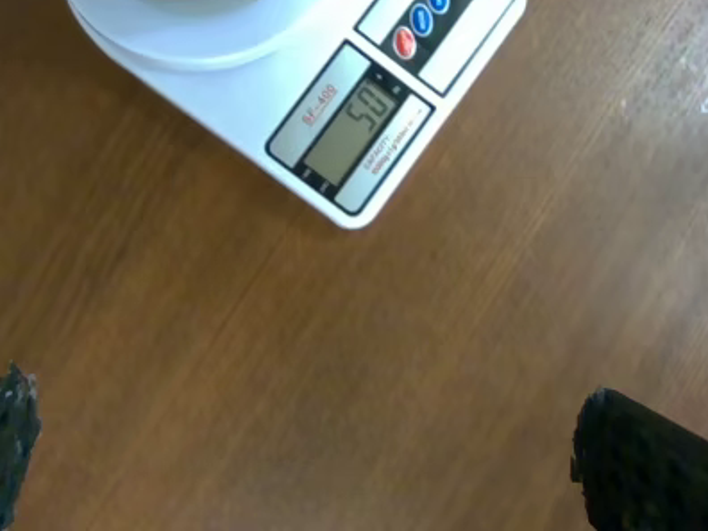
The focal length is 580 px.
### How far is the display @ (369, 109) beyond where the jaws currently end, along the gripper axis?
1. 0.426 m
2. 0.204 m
2

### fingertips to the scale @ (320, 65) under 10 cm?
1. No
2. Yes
1

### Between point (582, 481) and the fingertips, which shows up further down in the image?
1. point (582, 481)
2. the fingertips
1

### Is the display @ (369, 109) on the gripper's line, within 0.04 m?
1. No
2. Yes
2

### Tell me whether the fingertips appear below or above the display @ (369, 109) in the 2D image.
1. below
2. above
1

